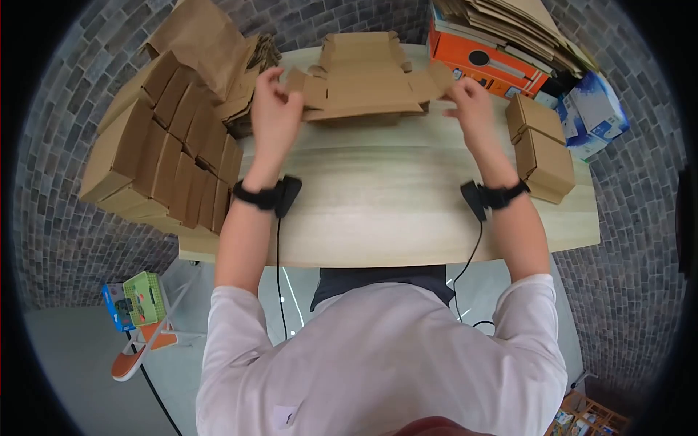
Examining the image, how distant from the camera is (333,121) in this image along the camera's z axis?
0.429 meters

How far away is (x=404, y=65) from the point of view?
35.9cm

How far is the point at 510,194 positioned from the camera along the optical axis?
0.891 ft

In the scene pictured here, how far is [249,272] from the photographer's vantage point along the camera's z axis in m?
0.309

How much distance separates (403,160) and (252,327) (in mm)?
392

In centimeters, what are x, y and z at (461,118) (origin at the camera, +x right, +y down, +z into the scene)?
(15.6, -14.8, 26.9)

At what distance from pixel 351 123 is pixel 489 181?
0.287 metres

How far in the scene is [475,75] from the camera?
40.1cm

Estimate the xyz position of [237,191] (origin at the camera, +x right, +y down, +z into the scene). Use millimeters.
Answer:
(-166, -45, 294)

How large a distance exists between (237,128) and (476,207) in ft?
1.655

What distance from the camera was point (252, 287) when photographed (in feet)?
1.102

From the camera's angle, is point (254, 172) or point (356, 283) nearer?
point (254, 172)

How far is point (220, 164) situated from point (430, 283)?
21.11 inches

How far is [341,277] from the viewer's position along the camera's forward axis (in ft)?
1.741

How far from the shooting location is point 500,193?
0.924ft

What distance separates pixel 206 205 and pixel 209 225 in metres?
0.036

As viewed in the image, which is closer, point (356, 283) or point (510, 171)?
point (510, 171)

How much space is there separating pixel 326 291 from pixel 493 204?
1.402ft

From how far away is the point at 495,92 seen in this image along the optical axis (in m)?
0.422

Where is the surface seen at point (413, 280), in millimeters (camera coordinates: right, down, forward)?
(144, 137, 501)
